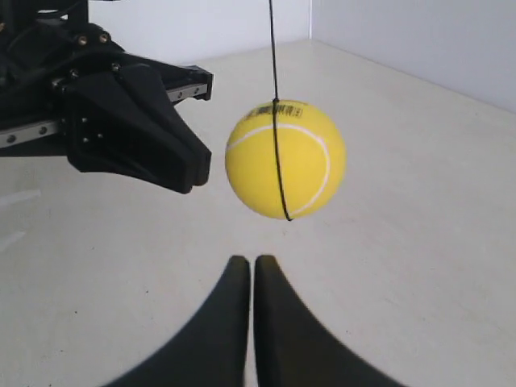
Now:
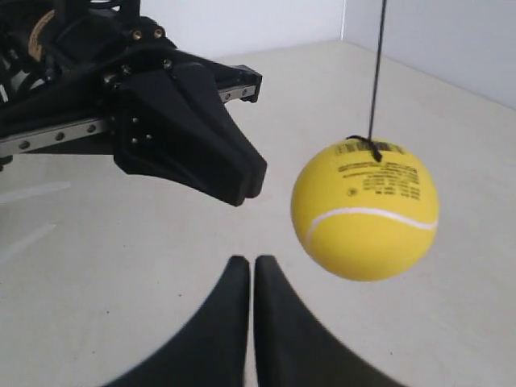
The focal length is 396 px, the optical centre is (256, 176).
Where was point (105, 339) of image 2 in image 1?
[73, 338]
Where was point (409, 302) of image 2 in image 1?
[366, 284]
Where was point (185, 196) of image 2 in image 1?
[153, 197]
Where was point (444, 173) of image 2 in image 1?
[403, 162]
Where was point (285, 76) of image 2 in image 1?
[255, 77]
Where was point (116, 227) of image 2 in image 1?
[85, 231]
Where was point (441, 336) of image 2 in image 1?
[394, 313]
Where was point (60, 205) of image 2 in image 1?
[29, 214]
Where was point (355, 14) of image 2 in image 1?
[320, 13]
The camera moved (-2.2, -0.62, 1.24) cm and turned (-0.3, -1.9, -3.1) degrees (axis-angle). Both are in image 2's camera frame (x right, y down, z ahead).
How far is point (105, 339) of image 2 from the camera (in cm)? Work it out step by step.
In image 1: (73, 338)
Lens distortion: small
With the camera's turn undone = (73, 338) rotated by (0.3, 1.9, 3.1) degrees = (81, 324)
Parallax in x = 81 − 105 = -24 px
Pixels from centre = 81 − 256 = -175 px
Depth = (focal length × move right − pixels from centre × move ahead) ÷ parallax = (396 × (-2.2) − (-175) × 1.24) ÷ (-24) = (-871.2 − (-217)) ÷ (-24) = -654.2 ÷ (-24) = 27.3 cm
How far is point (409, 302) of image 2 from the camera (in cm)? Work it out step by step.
In image 1: (366, 284)
Lens distortion: small
With the camera's turn undone = (366, 284) rotated by (0.3, 1.9, 3.1) degrees = (374, 289)
Parallax in x = 374 − 409 = -35 px
Pixels from centre = 374 − 256 = 118 px
Depth = (focal length × move right − pixels from centre × move ahead) ÷ parallax = (396 × (-2.2) − 118 × 1.24) ÷ (-35) = (-871.2 − 146.32) ÷ (-35) = -1017.52 ÷ (-35) = 29.1 cm
